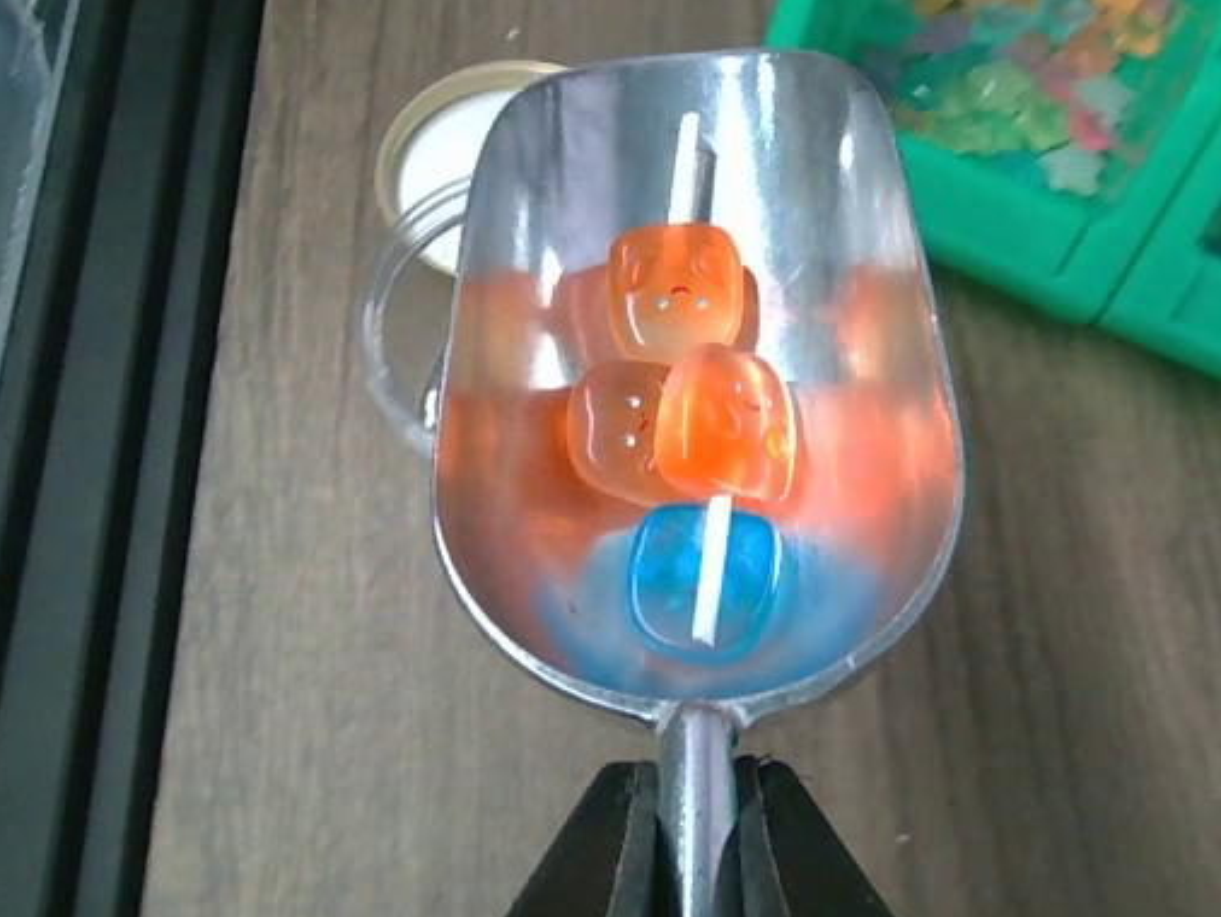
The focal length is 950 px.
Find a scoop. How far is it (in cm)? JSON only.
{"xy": [541, 551], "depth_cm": 11.1}
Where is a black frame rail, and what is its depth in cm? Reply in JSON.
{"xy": [42, 744], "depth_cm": 25.1}
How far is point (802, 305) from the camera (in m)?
0.129
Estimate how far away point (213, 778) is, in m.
0.251
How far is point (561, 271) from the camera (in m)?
0.132
